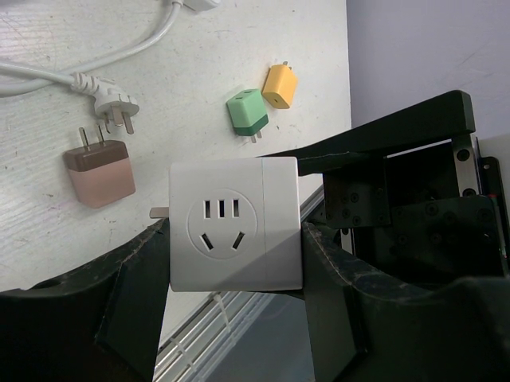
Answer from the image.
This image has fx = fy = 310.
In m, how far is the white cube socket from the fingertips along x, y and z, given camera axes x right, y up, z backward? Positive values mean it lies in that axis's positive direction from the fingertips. [0.000, 0.004, 0.015]
